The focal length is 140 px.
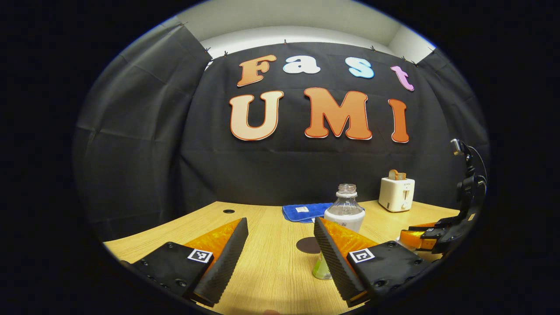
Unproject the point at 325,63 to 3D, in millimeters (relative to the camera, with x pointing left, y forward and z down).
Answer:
(-308, 684, -728)

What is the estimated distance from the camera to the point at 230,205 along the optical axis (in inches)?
26.40

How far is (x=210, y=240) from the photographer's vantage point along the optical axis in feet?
0.288

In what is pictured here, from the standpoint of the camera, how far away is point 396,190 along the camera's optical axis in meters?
0.436

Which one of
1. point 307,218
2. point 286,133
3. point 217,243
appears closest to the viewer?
point 217,243

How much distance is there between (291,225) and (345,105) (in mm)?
721

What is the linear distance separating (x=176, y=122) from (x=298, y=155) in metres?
0.807

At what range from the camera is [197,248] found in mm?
72

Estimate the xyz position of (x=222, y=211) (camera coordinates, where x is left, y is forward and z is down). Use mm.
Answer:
(267, 582, 276)

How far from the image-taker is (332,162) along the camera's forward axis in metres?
0.677

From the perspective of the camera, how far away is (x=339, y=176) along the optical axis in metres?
0.674

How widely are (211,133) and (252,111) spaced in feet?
0.925

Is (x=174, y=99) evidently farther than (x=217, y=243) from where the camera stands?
Yes

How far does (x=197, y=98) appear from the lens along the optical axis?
775mm

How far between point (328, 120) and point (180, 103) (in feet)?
3.129

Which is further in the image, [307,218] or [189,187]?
[189,187]

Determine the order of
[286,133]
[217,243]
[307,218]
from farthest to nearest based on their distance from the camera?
[286,133] > [307,218] > [217,243]

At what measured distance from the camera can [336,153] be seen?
675mm

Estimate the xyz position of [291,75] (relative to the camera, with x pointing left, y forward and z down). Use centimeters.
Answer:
(-7.3, 70.7, -57.6)

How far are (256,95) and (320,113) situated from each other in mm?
385

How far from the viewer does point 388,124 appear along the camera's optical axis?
612 millimetres

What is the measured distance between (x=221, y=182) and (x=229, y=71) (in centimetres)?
85.9

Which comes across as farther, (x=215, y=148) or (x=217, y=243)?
(x=215, y=148)
